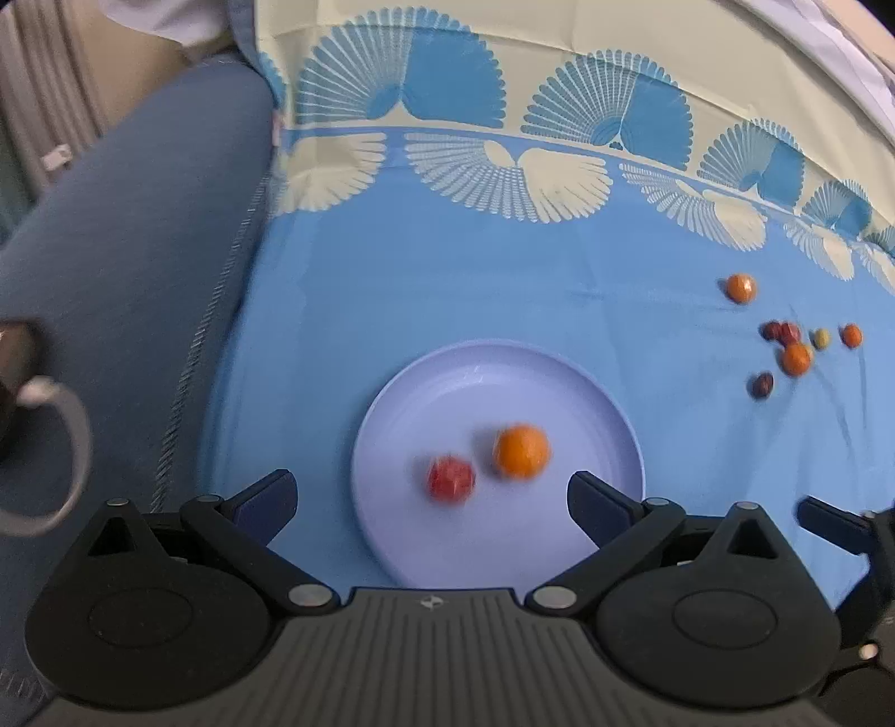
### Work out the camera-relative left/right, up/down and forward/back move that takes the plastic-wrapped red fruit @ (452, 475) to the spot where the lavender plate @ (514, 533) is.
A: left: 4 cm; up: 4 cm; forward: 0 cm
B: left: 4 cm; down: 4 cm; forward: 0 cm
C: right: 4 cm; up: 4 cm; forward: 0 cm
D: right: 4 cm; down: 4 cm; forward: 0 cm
D

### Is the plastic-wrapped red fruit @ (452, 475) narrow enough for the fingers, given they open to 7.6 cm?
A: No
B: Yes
B

